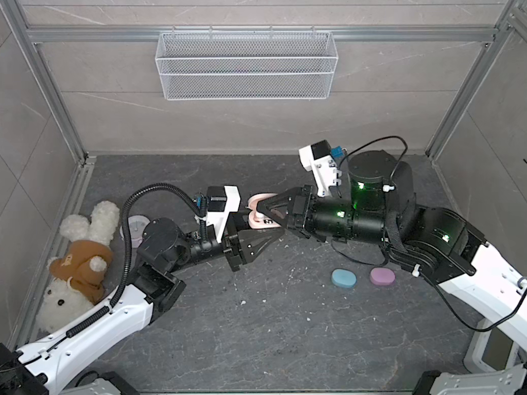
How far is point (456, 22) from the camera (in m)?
0.936
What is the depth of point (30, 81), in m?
1.001
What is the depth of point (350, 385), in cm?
79.2
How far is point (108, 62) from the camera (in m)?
1.010
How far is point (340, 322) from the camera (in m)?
0.876
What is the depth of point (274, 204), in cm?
58.7
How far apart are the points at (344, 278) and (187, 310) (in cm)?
39.5
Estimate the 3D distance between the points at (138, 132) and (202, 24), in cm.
43.2
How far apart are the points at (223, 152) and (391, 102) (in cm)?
54.5
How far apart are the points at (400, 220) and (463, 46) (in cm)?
79.9
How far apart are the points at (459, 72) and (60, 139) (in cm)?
120.3
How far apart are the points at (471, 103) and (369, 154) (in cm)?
84.1
